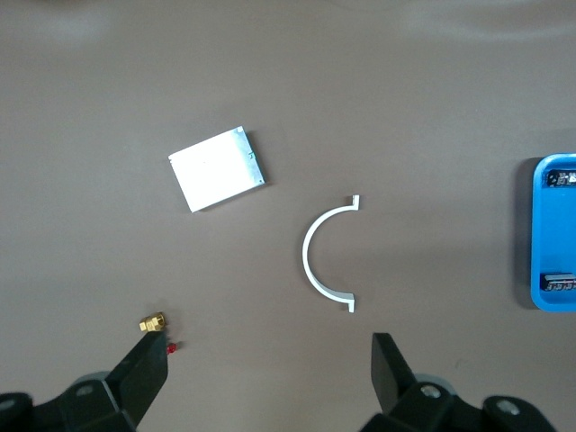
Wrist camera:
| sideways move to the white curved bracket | Right: 0.102 m |
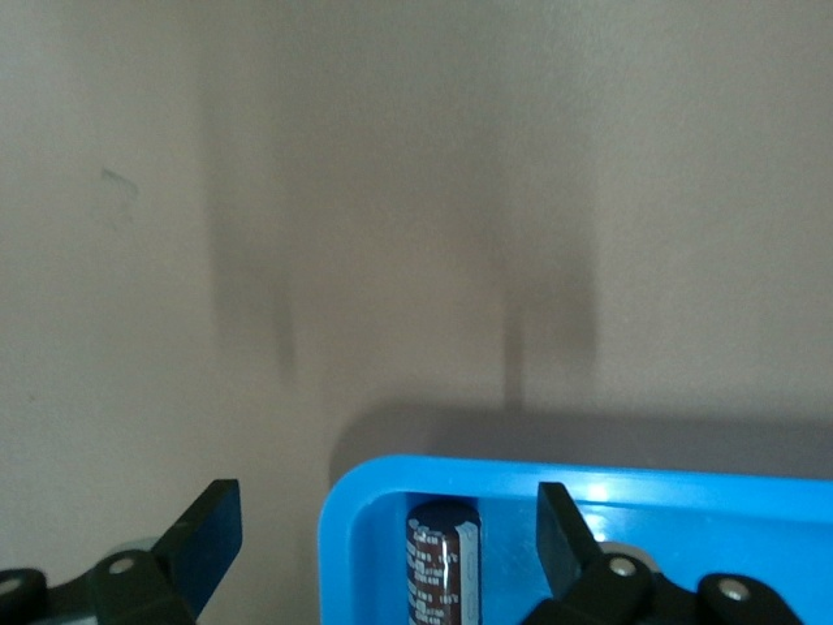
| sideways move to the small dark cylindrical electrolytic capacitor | Right: 0.019 m |
